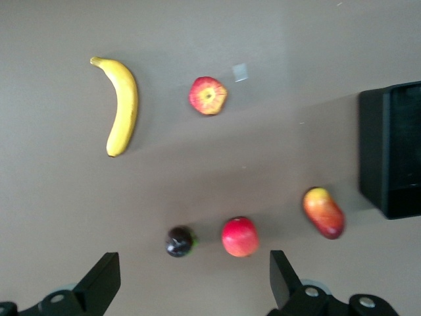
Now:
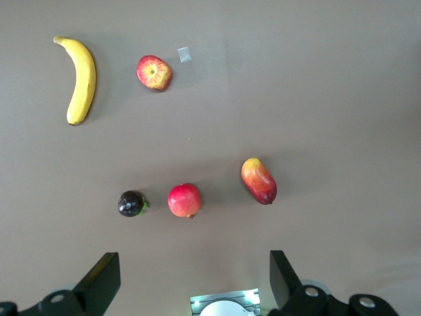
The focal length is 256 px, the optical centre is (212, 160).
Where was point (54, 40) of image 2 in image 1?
[91, 61]
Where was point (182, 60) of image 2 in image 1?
[237, 79]
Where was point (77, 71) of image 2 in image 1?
[118, 96]
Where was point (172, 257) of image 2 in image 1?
[223, 295]
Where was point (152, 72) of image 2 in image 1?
[209, 96]
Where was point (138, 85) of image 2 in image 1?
[187, 109]
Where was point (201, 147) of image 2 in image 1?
[258, 176]
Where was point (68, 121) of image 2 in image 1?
[108, 153]
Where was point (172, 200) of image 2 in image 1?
[228, 239]
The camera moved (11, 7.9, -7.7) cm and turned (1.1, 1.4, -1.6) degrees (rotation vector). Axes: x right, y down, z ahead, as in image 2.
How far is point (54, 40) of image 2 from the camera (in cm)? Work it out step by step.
In image 1: (91, 61)
Lens distortion: small
Corrected for the turn = (91, 61) rotated by (-1.1, -1.4, 1.6) degrees = (87, 62)
Shift in x = 87 - 54 = 33 px
Pixels from centre = 87 - 212 = -125 px
Depth = (focal length * move right - pixels from centre * move ahead) / shift = (256 * 11 - (-125) * (-7.7)) / 33 = (2816 - 962.5) / 33 = 1853.5 / 33 = 56.2 cm
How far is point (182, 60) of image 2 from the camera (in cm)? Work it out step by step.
In image 1: (237, 79)
Lens distortion: small
Corrected for the turn = (237, 79) rotated by (-1.1, -1.4, 1.6) degrees = (233, 85)
Shift in x = 233 - 182 = 51 px
Pixels from centre = 233 - 212 = 21 px
Depth = (focal length * move right - pixels from centre * move ahead) / shift = (256 * 11 - 21 * (-7.7)) / 51 = (2816 - (-161.7)) / 51 = 2977.7 / 51 = 58.4 cm
